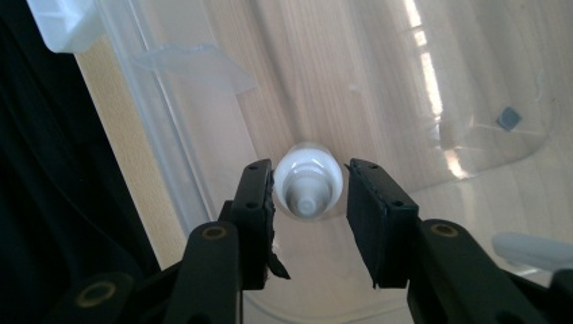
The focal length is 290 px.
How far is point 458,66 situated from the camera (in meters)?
0.167

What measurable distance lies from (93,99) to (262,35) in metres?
0.113

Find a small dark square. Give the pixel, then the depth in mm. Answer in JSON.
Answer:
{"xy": [508, 118], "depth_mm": 170}

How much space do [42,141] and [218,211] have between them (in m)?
0.123

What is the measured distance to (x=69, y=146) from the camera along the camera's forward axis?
7.72 inches

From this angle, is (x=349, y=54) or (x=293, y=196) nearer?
(x=293, y=196)

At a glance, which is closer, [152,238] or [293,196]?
[293,196]

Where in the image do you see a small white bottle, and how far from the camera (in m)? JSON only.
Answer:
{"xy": [307, 193], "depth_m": 0.092}

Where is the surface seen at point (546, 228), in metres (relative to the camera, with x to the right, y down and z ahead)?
(0.159, 0.041, 0.179)

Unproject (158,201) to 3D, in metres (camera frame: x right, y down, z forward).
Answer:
(-0.083, 0.026, 0.191)

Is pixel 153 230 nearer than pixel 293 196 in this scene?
No

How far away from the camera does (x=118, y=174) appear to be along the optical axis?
0.686 ft

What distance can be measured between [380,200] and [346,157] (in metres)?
0.105

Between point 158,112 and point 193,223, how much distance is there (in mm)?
74

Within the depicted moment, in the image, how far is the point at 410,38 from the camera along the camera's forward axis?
16.7cm

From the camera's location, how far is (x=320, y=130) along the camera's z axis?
0.178 metres

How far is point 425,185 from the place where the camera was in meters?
0.179

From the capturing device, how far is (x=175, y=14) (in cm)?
17.2

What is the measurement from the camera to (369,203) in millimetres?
81
